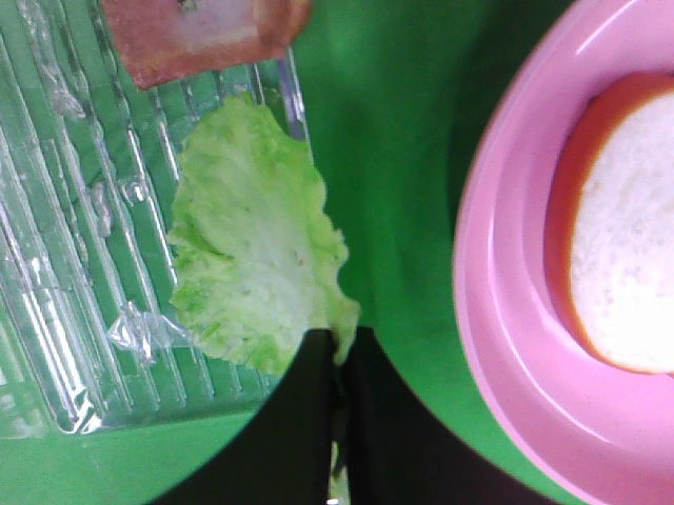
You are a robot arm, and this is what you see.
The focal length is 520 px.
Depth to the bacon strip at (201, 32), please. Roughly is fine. 0.16 m.
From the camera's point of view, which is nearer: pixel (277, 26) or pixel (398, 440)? Pixel (398, 440).
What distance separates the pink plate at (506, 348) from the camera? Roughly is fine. 0.18 m.
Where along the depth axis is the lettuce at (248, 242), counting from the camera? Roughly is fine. 0.16 m.
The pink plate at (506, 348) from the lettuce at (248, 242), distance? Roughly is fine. 0.09 m.
